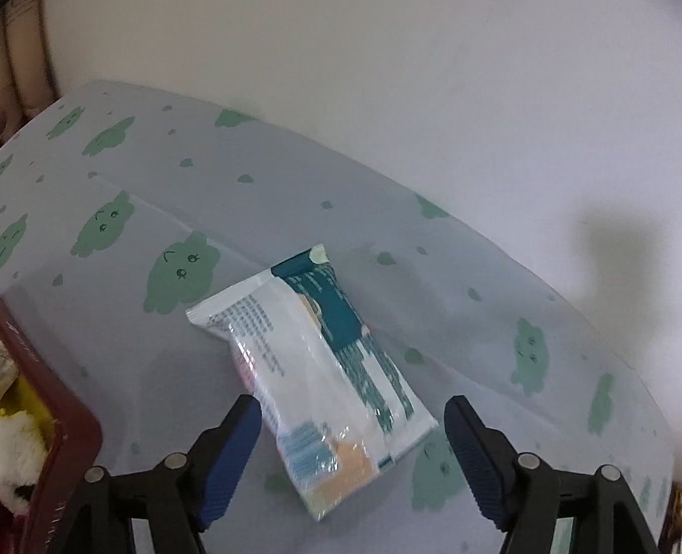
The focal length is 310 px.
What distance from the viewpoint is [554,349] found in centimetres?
22.5

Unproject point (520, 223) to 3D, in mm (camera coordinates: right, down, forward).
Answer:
(150, -49, 226)

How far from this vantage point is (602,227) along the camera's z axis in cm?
17.9

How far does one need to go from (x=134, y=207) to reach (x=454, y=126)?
0.252 meters

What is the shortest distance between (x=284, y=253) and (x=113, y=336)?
0.425 feet

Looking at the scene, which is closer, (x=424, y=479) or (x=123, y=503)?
(x=123, y=503)

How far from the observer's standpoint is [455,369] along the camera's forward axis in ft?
0.647

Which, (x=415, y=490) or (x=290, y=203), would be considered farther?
(x=290, y=203)

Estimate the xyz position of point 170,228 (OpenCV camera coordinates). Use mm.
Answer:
(-125, -39, 200)

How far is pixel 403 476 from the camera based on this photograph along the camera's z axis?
154 millimetres

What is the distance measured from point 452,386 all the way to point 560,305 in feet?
0.513

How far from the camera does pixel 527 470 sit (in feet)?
0.181

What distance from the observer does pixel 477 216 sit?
24.5cm

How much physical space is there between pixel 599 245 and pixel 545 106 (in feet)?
0.411

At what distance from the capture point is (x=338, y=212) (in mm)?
238

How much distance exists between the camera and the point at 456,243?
0.247 metres

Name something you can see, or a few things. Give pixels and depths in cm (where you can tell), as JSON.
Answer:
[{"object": "red toffee box", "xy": [56, 419]}, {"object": "cloud-print tablecloth", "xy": [483, 279], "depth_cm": 23.9}]

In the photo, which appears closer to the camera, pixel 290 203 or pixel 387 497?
pixel 387 497
